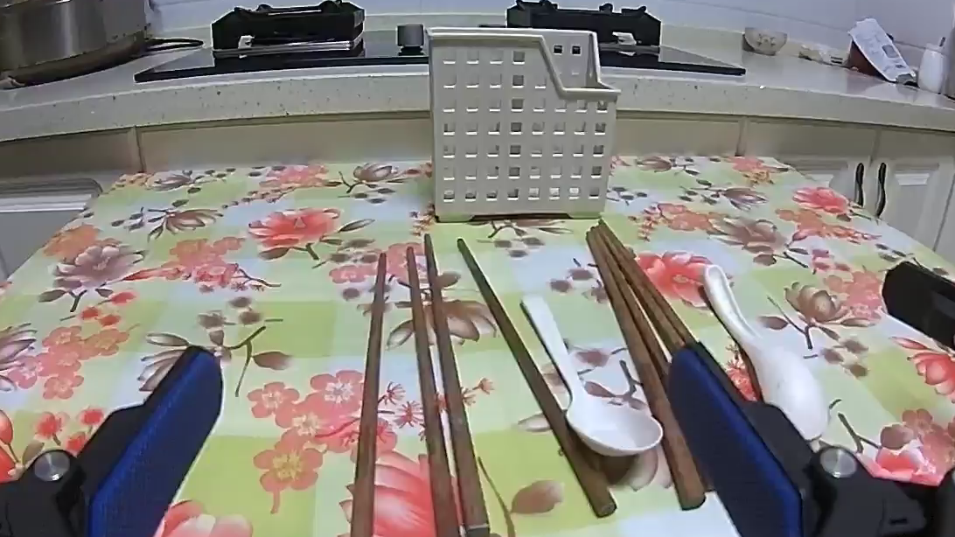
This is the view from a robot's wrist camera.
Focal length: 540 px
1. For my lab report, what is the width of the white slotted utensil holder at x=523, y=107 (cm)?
around 14.2 centimetres
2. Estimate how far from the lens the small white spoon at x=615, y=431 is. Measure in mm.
around 204 millimetres
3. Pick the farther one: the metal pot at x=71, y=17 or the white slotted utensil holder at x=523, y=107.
the metal pot
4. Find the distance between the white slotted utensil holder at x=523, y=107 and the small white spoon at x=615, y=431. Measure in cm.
around 25.7 centimetres
